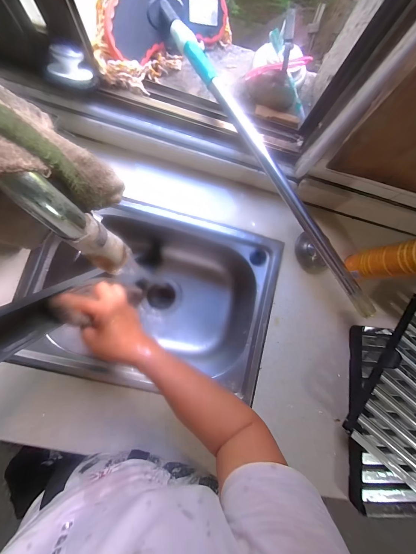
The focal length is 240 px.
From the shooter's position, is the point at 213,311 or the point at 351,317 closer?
the point at 351,317

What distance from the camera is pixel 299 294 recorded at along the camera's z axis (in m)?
0.51

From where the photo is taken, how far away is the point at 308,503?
0.718 ft

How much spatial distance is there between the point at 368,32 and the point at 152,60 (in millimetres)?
375

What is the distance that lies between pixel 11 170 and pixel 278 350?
48.9 centimetres

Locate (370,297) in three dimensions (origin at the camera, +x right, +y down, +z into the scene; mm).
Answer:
(370, 45, 524)

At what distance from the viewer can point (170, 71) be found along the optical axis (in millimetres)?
479

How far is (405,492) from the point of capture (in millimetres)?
456

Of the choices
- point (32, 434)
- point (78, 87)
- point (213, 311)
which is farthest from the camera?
point (213, 311)

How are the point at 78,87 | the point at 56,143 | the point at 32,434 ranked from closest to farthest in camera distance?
the point at 56,143 → the point at 78,87 → the point at 32,434

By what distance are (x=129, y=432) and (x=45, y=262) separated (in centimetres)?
35.9

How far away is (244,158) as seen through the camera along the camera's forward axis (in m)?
0.46

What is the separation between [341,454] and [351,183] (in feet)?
1.79

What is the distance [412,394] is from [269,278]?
0.37 meters

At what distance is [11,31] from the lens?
0.39 m

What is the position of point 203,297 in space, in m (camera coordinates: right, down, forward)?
(-0.011, 0.057, 0.672)

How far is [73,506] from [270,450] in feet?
0.78

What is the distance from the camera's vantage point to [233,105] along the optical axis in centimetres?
41.7

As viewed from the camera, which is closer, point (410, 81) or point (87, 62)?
point (410, 81)

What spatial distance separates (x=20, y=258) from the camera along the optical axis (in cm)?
45.8

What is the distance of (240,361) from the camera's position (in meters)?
0.50

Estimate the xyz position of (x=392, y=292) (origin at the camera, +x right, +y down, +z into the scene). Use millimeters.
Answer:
(420, 35, 524)

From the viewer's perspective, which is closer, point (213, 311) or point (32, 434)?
point (32, 434)
